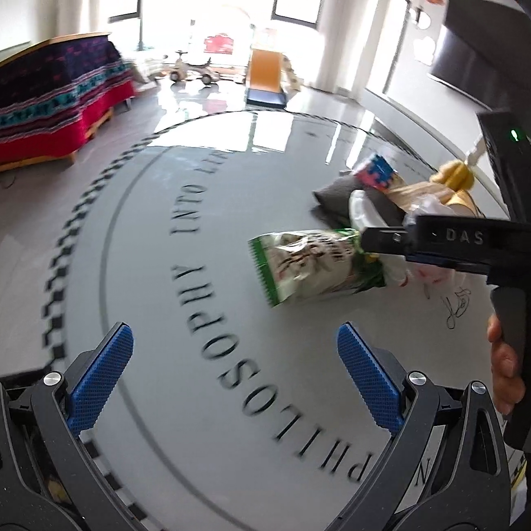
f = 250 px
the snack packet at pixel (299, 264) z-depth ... 0.153 meters
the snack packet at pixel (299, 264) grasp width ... 0.044 meters
